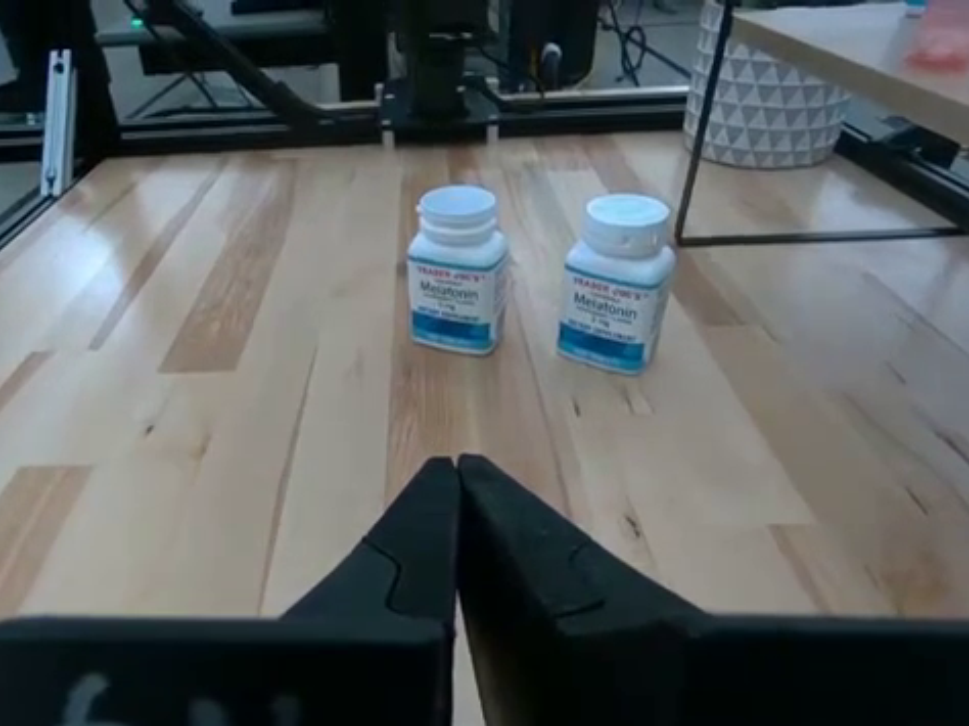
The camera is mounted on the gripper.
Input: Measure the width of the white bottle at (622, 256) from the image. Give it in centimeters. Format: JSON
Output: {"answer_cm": 5}
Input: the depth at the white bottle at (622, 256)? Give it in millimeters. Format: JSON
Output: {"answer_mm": 318}
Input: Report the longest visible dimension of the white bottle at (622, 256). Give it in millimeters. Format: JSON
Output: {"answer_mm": 89}
